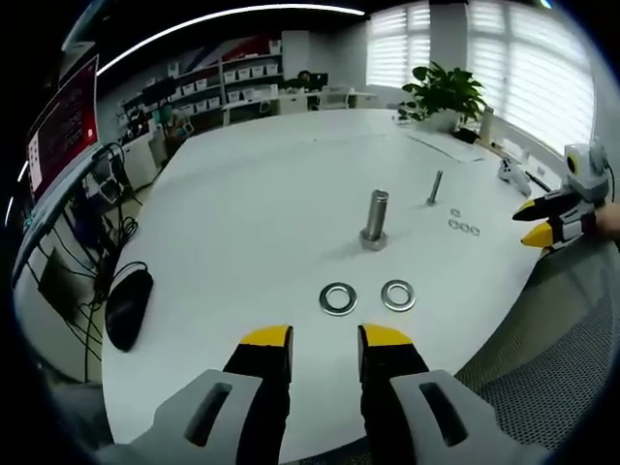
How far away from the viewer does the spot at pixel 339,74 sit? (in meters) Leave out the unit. 3.61
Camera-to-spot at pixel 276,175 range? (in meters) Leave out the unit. 0.38
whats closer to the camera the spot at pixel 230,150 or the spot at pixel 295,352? spot at pixel 295,352
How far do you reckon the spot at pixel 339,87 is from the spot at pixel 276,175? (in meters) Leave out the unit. 3.08
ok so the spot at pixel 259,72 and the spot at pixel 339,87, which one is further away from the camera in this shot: spot at pixel 259,72
